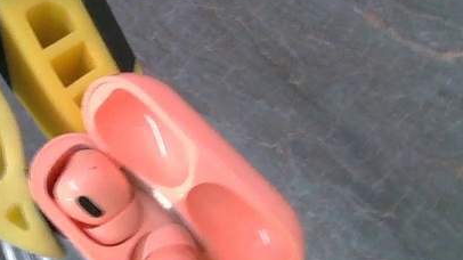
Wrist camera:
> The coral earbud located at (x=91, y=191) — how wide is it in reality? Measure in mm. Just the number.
16
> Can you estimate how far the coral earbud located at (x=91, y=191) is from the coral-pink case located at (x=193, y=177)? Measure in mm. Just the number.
22
